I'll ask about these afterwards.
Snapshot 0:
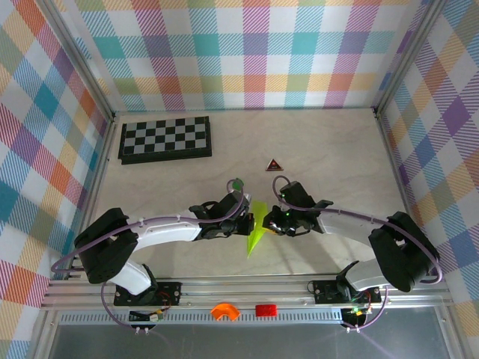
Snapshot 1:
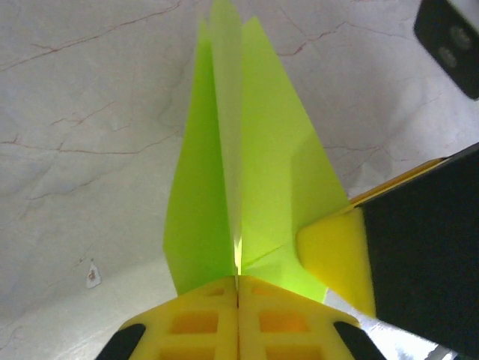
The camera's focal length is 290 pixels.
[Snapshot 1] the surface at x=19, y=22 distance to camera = 0.111 m
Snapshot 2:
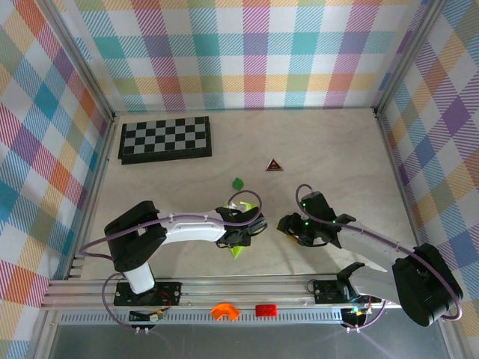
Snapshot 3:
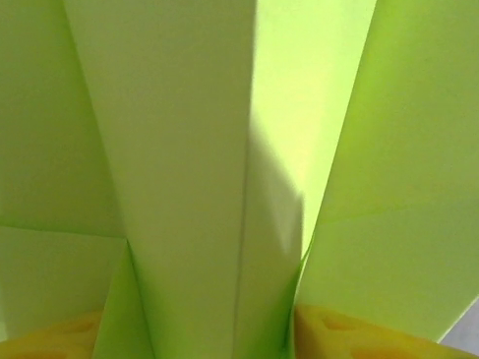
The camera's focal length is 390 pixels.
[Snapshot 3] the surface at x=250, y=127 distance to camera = 0.063 m
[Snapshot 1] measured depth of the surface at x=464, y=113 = 0.251 m
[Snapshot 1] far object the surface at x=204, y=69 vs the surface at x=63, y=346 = the surface at x=204, y=69
